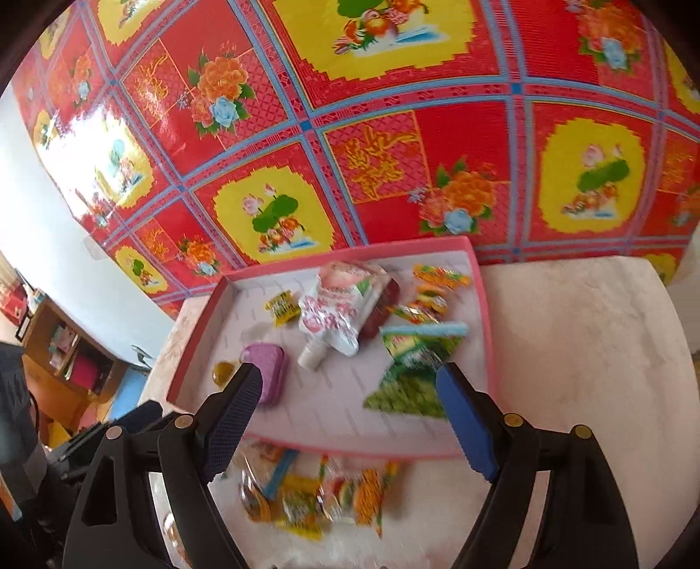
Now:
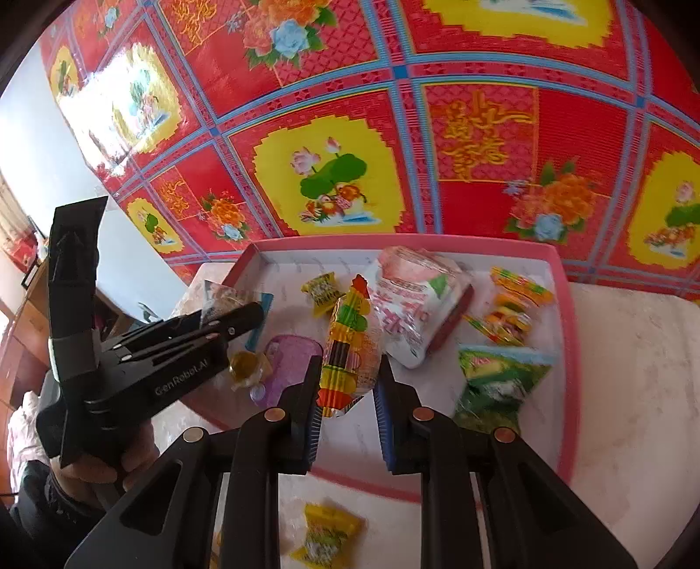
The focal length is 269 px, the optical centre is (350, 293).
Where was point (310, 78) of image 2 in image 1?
[244, 140]
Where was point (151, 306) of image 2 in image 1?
[144, 348]
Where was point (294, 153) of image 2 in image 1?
[243, 200]
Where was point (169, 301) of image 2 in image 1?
[160, 337]
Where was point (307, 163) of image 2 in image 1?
[254, 206]
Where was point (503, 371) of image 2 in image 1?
[416, 344]
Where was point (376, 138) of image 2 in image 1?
[300, 179]
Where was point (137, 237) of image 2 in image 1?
[125, 282]
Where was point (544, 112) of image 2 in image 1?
[424, 128]
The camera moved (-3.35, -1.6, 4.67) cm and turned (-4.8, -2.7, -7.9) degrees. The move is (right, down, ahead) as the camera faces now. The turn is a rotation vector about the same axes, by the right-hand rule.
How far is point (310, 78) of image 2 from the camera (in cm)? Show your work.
Same point in image 1: (244, 140)
Lens distortion: too large to triangulate
Estimated depth ≈ 12.1 cm
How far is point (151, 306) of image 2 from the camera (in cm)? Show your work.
Same point in image 1: (144, 348)
Lens distortion: too large to triangulate
Estimated depth ≈ 77.7 cm
